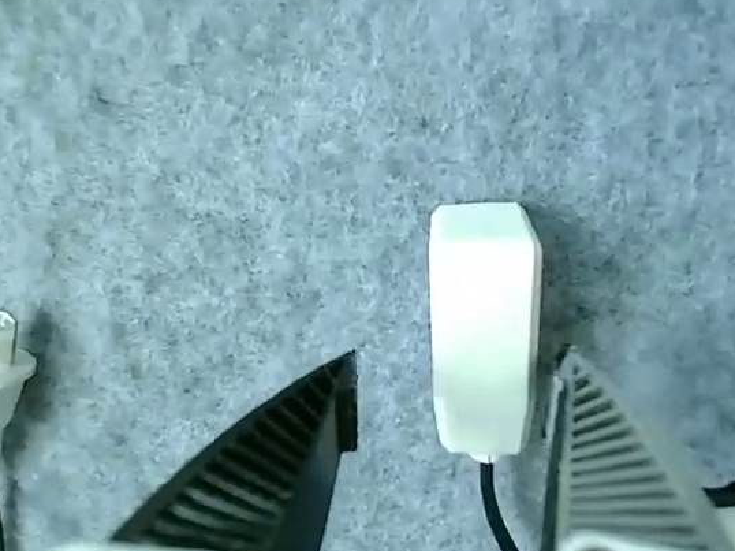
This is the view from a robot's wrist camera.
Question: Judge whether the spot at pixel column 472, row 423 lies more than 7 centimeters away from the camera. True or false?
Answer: true

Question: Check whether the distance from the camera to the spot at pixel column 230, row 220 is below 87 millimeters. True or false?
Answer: false

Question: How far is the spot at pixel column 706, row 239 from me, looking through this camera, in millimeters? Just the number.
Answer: 136

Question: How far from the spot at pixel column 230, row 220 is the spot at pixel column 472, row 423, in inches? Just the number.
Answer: 3.0

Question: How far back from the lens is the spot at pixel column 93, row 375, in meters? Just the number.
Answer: 0.177

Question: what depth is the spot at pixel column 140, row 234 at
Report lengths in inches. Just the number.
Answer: 6.3

